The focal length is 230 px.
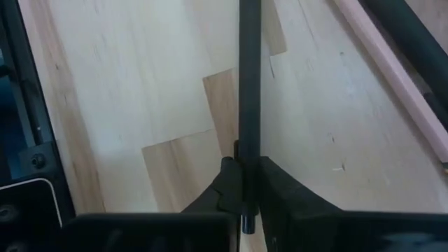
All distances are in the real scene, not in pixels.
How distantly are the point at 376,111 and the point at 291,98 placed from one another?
0.089 ft

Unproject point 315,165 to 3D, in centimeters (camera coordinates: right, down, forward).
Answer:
(3.1, 1.3, 7.8)

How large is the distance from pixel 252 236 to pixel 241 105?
0.164 feet

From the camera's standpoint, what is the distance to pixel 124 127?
0.10m

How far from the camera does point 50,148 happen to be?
0.10 metres

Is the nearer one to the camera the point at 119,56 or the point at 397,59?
the point at 397,59

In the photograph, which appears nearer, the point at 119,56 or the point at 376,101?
the point at 376,101

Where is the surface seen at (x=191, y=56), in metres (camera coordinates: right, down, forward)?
(-0.012, -0.026, 0.085)

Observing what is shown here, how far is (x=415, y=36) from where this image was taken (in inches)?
2.59

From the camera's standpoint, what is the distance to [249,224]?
0.273 feet

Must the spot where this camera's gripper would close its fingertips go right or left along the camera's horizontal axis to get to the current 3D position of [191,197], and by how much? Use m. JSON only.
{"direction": "left", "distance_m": 0.023}

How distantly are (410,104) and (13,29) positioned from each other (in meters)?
0.16

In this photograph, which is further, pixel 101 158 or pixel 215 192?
pixel 101 158

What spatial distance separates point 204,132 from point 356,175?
55 mm

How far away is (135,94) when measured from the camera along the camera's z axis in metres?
0.09

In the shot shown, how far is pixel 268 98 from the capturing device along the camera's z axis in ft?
0.26

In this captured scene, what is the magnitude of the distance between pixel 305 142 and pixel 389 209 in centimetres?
3.5

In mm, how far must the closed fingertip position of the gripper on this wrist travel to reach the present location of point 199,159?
31

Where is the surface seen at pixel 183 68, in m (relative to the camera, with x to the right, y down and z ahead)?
(-0.015, -0.022, 0.087)

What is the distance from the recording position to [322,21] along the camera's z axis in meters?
0.07

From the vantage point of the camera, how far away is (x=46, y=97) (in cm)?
10.3

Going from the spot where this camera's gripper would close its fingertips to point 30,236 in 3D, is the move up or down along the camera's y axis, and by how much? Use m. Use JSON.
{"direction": "down", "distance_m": 0.028}

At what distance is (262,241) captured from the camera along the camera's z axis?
0.286 feet

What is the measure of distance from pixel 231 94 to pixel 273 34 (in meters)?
0.03

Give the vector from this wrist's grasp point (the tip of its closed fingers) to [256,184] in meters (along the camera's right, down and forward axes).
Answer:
(0.002, 0.004, -0.021)
